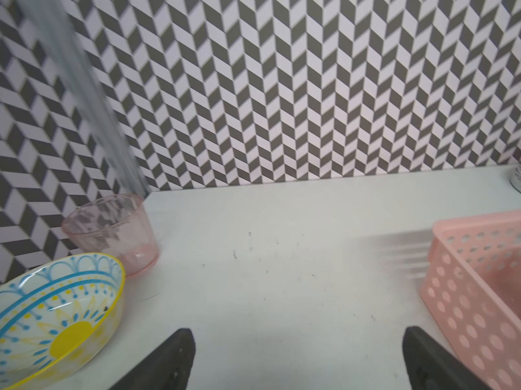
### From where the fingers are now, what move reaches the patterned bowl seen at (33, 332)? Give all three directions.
left: 0.230 m, down: 0.097 m and forward: 0.067 m

